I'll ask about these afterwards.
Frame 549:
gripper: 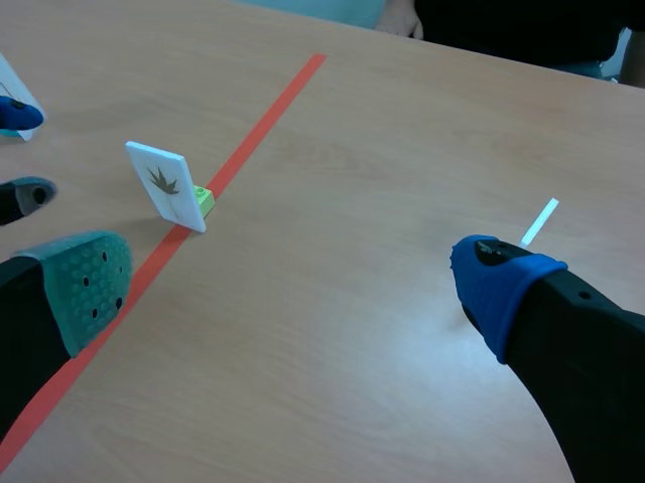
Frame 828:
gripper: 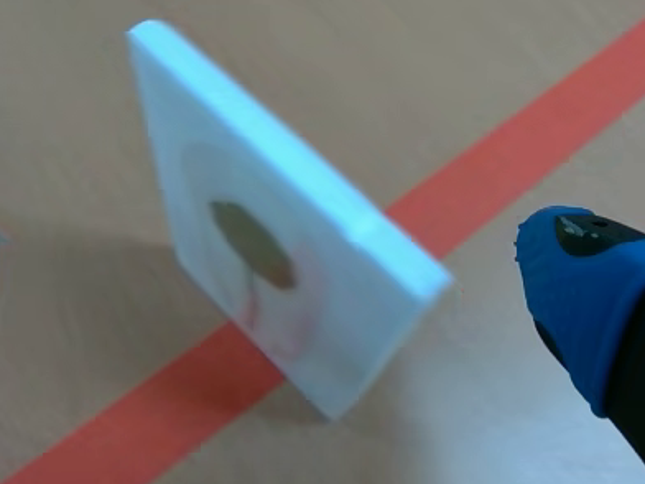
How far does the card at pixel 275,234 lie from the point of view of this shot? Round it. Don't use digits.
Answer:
four inches
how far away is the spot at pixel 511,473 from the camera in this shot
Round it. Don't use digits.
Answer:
six inches
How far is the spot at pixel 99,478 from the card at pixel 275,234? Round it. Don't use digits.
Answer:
three inches
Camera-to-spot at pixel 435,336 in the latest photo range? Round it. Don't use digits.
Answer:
seven inches
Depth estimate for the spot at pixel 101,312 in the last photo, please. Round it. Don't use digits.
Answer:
six inches
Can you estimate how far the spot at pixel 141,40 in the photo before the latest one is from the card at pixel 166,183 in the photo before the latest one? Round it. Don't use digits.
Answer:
fifteen inches
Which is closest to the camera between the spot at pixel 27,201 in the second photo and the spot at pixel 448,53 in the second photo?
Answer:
the spot at pixel 27,201 in the second photo
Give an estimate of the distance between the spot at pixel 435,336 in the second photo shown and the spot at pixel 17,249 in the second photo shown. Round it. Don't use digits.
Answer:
four inches
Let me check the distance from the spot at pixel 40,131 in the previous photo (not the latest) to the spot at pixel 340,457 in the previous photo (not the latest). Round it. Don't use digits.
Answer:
twenty inches
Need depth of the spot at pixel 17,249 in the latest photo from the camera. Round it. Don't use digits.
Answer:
seven inches
